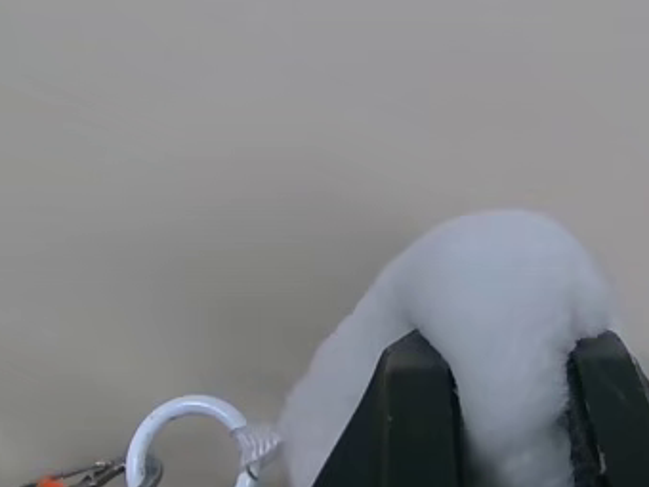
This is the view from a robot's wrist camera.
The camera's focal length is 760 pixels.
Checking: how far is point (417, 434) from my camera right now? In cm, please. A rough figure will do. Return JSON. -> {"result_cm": 6}
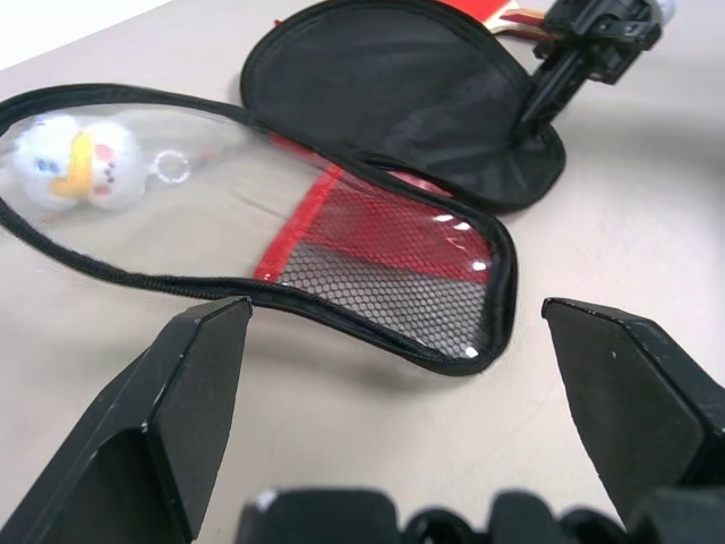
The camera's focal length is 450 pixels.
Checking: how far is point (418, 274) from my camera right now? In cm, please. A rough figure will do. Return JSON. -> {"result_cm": 23}
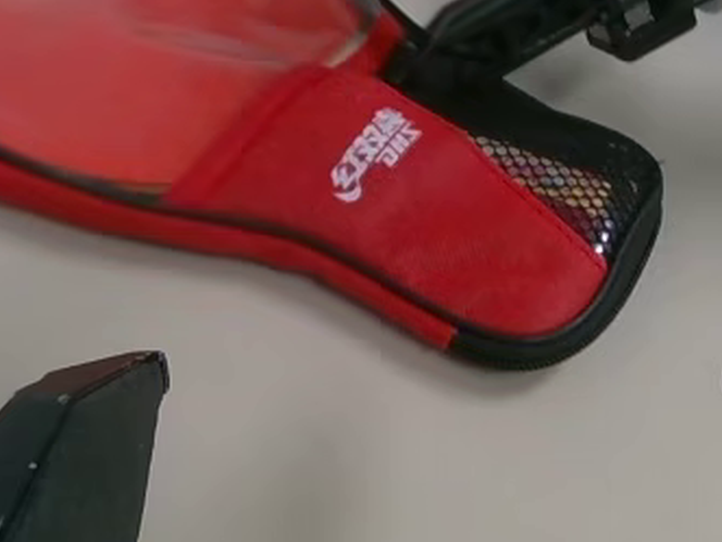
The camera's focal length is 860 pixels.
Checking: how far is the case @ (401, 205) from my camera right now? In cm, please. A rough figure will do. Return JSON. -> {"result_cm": 25}
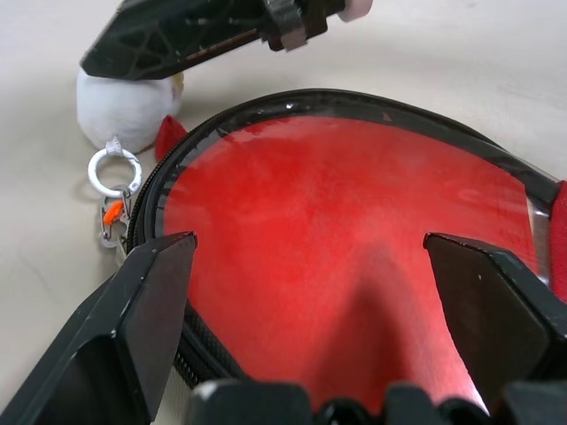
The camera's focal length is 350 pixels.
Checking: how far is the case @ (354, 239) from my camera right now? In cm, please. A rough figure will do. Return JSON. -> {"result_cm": 13}
